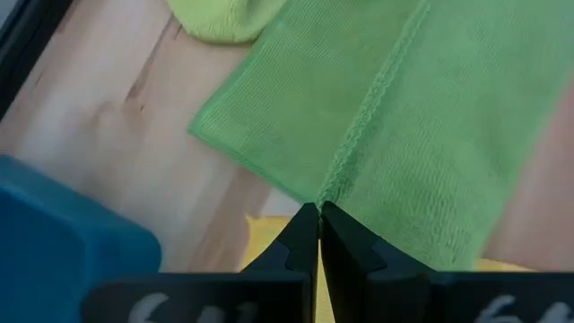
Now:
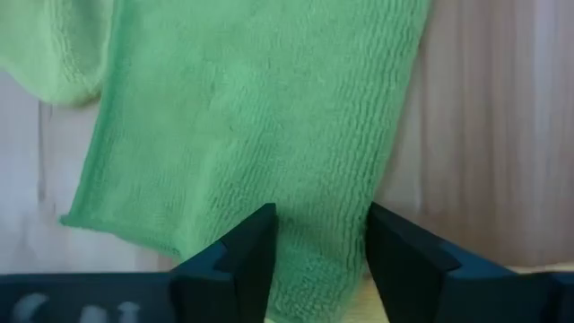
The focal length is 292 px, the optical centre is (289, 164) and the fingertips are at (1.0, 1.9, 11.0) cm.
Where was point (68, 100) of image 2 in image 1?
[211, 36]
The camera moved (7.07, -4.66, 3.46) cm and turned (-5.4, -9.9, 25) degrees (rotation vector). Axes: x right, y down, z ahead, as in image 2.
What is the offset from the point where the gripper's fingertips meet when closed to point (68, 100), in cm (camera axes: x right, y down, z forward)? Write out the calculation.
Match in image 1: (211, 36)
Lens distortion: small
Corrected for the turn = (211, 36) rotated by (5.4, 9.9, -25) degrees = (208, 44)
Parallax in x = 208 - 68 = 140 px
Pixels from centre = 208 - 289 = -81 px
Depth = (focal length × move right - pixels from centre × move ahead) / parallax = (292 × 7.07 - (-81) × 3.46) / 140 = (2064.44 - (-280.26)) / 140 = 2344.7 / 140 = 16.7 cm
Right of the camera ≈ -12.8 cm
Down from the camera ≈ -3.7 cm
Offset = (right, down, depth) - fingertips = (-12.8, -3.7, 16.7) - (1.0, 1.9, 11.0) = (-13.8, -5.6, 5.7) cm
Would closing now pinch that exact spot? no
